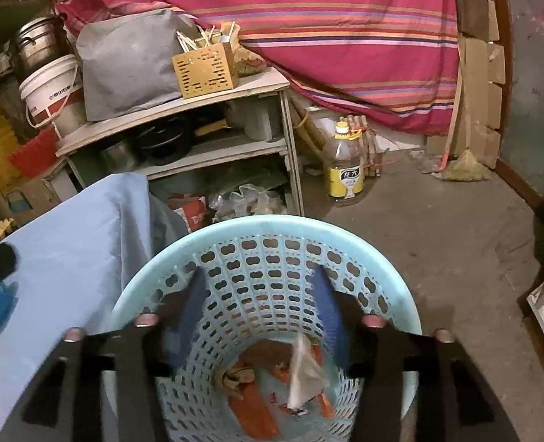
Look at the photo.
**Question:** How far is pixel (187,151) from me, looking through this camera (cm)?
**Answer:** About 79.3 cm.

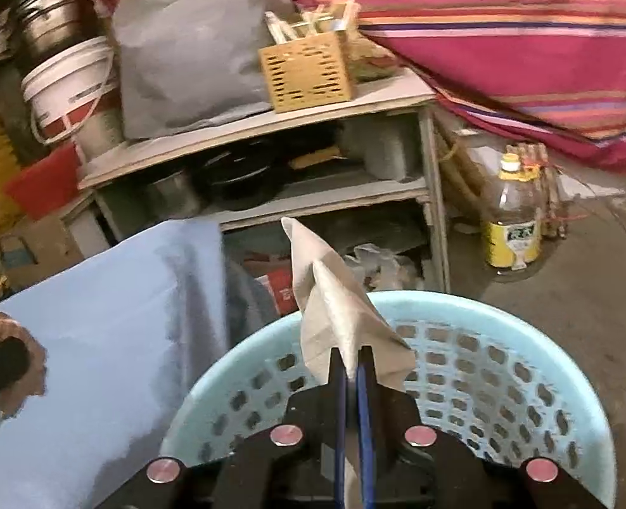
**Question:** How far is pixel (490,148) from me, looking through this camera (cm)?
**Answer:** About 105.6 cm.

